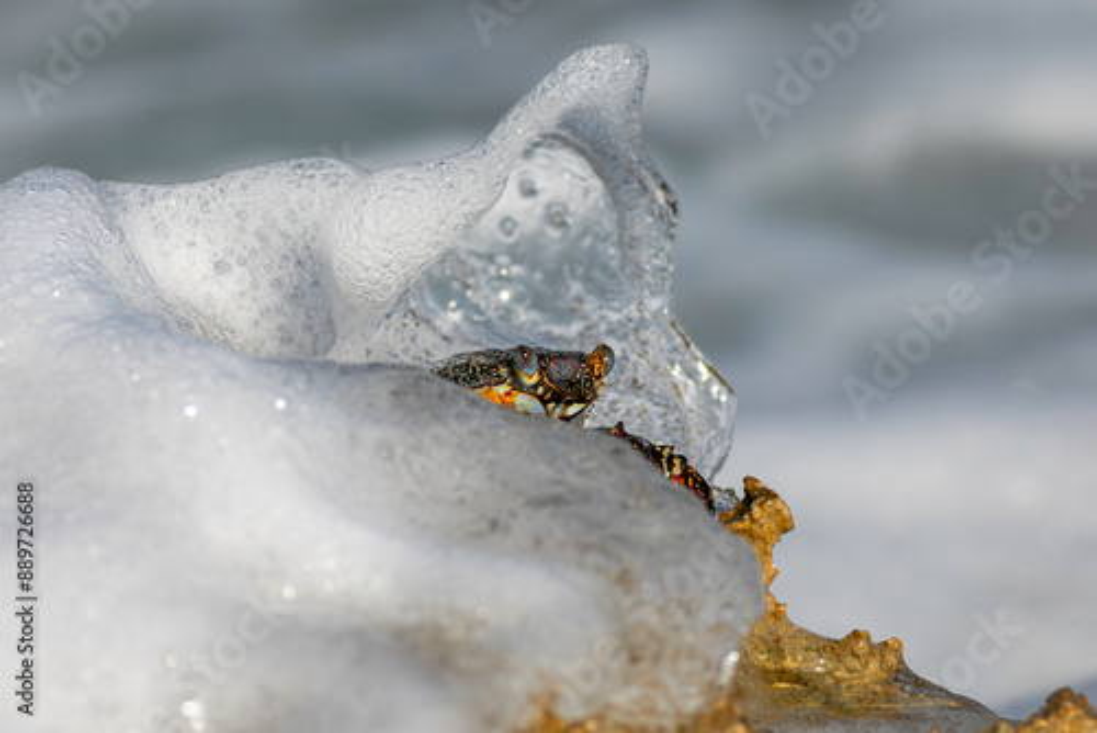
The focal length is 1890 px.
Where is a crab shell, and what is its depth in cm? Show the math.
Pixel: (534, 378)
Edges: (433, 369), (602, 380)
Span in the image = √((602 - 433)² + (380 - 369)²) = 169 px
True span ≈ 4.8 cm
Distance from the camera = focal length × true span / span in the image = 1890 × 4.8 / 169 = 53.7 cm
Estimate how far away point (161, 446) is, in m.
0.46
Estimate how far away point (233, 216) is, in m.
0.61
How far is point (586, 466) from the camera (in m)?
0.46
